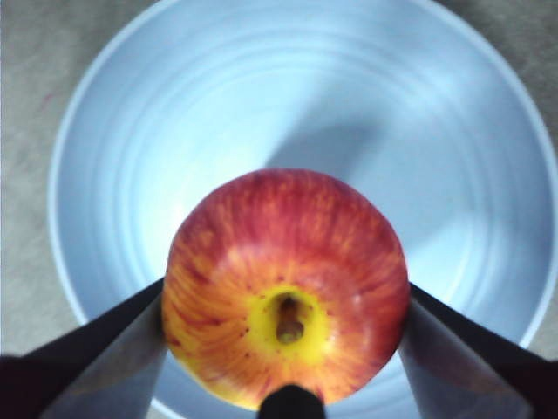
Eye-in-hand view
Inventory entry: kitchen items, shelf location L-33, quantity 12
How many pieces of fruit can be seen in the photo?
There is one piece of fruit.
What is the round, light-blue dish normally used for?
Holding or serving food
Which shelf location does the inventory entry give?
L-33
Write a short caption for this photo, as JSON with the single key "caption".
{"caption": "A red and yellow apple seen from above, over a light-blue plate"}
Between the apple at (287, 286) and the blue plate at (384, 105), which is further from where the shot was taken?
the blue plate
